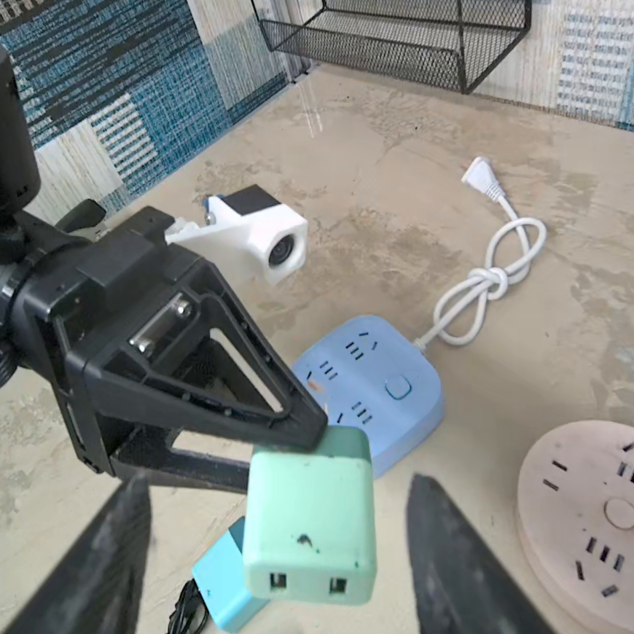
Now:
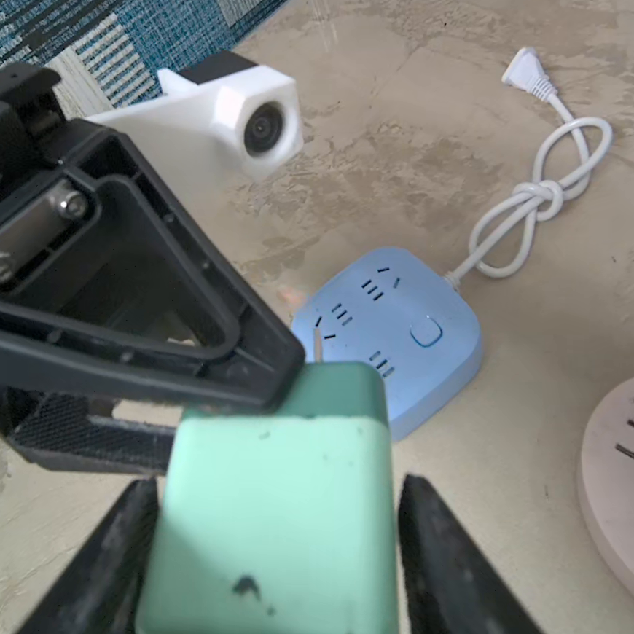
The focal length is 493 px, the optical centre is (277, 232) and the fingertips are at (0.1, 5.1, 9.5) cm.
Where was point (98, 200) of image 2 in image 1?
[199, 308]
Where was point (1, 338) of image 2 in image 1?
[159, 395]
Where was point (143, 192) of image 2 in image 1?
[228, 306]
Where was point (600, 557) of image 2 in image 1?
[530, 567]
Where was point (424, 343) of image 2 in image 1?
[397, 396]
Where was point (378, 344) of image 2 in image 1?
[359, 396]
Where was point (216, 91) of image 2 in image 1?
[252, 223]
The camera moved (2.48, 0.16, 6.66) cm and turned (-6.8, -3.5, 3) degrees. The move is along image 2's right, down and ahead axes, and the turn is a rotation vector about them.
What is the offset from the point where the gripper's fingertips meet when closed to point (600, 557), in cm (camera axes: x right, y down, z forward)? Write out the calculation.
Same point in image 1: (530, 567)
Lens distortion: small
Corrected for the turn = (530, 567) rotated by (6.8, 3.5, -3) degrees = (566, 483)
Parallax in y = 483 − 557 = -74 px
Pixels from centre = 483 − 232 = 251 px
Depth = (focal length × move down − pixels from centre × move ahead) / parallax = (493 × 0.16 − 251 × 6.66) / (-74) = (78.88 − 1671.66) / (-74) = -1592.78 / (-74) = 21.5 cm
Right of the camera ≈ 14.2 cm
Down from the camera ≈ 13.3 cm
From the fingertips = (right, down, depth) − fingertips = (14.2, 13.3, 21.5) − (0.1, 5.1, 9.5) = (14.1, 8.2, 12.0) cm
Between the fingers? no
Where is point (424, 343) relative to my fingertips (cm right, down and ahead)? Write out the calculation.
Same point in image 1: (397, 396)
Lens distortion: small, but non-square pixels can throw off triangulation
Depth ≈ 28.1 cm
Right of the camera ≈ 8.4 cm
Down from the camera ≈ 5.9 cm
From the fingertips = (right, down, depth) − fingertips = (8.4, 5.9, 28.1) − (0.1, 5.1, 9.5) = (8.3, 0.8, 18.6) cm
Between the fingers? no
